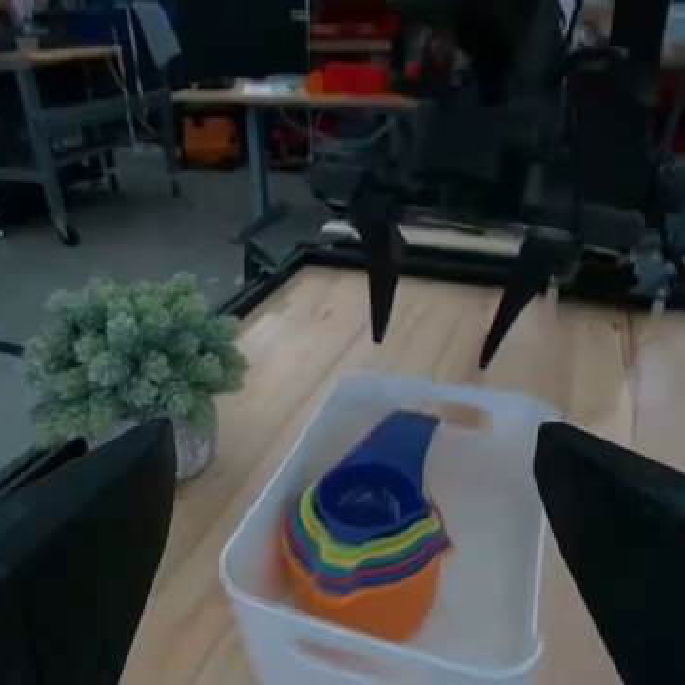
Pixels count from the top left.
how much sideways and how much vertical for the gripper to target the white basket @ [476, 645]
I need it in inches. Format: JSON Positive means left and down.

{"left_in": -2.8, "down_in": 7.5}

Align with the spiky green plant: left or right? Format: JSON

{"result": "left"}

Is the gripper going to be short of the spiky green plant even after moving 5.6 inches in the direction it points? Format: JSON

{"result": true}

